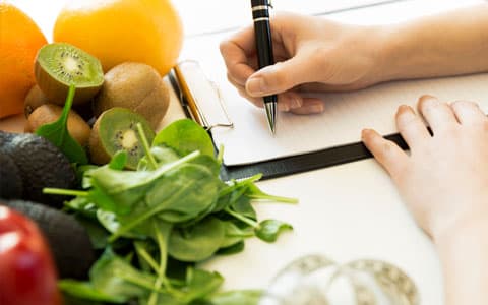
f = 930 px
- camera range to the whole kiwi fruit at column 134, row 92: 28.7 inches
